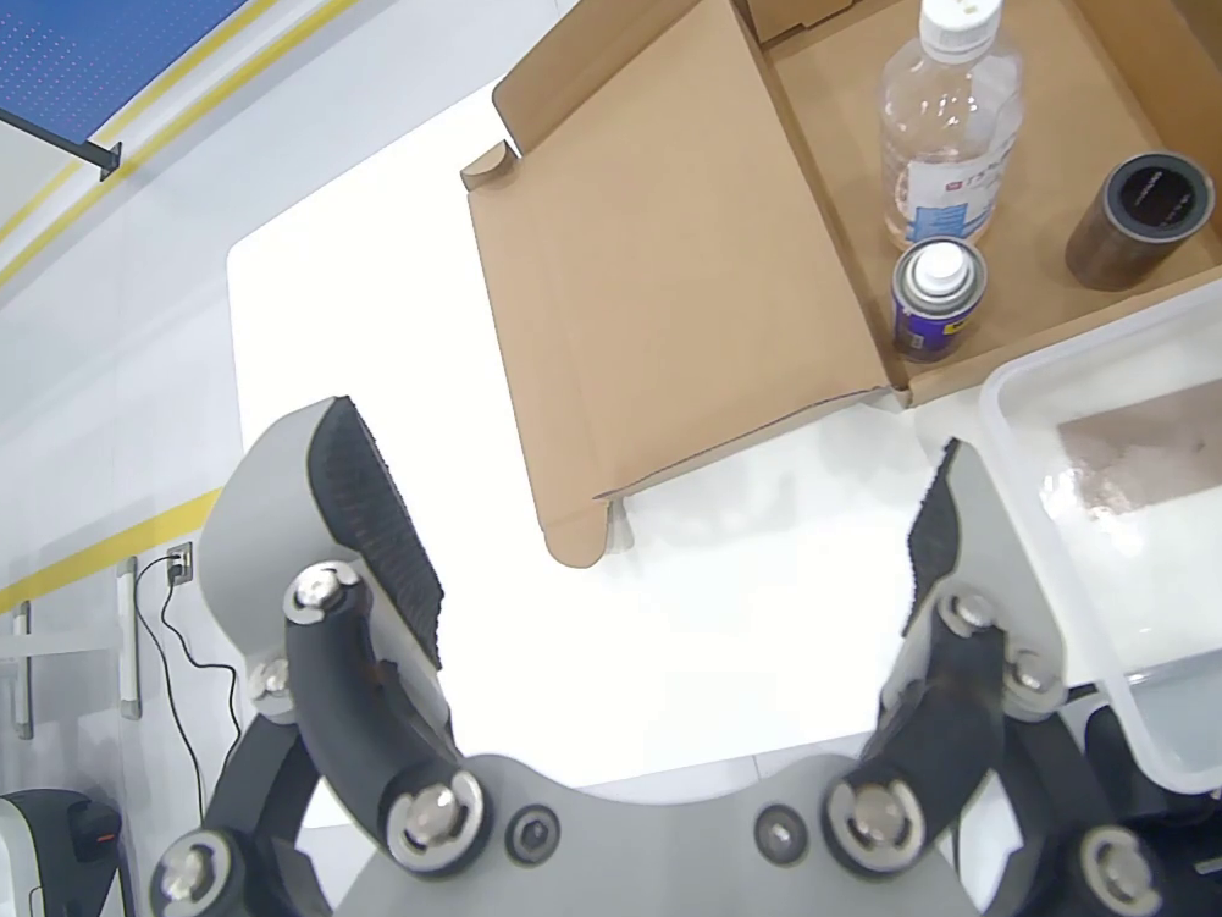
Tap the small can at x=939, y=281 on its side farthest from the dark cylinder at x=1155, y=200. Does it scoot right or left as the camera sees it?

right

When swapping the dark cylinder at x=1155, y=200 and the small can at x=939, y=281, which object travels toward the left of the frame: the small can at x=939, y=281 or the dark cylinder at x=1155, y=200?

the dark cylinder

